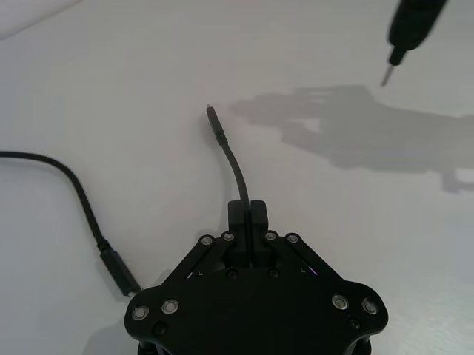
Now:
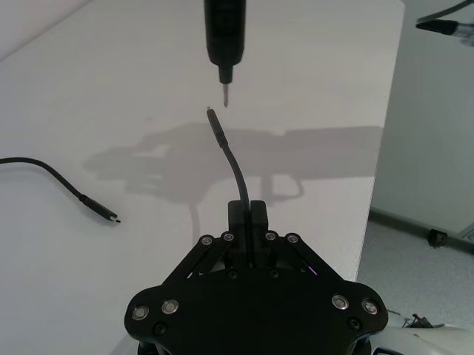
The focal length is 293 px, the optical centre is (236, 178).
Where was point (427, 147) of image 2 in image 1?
out of view
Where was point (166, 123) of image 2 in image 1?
[236, 111]
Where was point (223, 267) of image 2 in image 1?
on the gripper
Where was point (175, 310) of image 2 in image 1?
on the gripper
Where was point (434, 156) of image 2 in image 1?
out of view
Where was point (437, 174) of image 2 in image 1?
out of view
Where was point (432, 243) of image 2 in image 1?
out of view
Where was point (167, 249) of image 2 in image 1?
hidden
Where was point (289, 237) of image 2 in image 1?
on the gripper
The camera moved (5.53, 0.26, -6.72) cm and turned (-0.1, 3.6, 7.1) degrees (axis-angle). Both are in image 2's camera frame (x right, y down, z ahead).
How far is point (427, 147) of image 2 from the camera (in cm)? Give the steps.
Same point in image 1: out of view, so can't triangulate
Depth by eye ≈ 80.8 cm
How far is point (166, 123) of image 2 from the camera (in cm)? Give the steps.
Same point in image 1: (236, 111)
Lens distortion: small
Without the rotation = (236, 111) rotated by (0.1, -3.6, -7.1) degrees = (209, 112)
Shift in x = 209 − 166 = 43 px
Pixels from centre = 209 − 236 = -27 px
Depth = (focal length × move right − pixels from centre × move ahead) / shift = (293 × 5.53 − (-27) × (-6.72)) / 43 = (1620.29 − 181.44) / 43 = 1438.85 / 43 = 33.5 cm
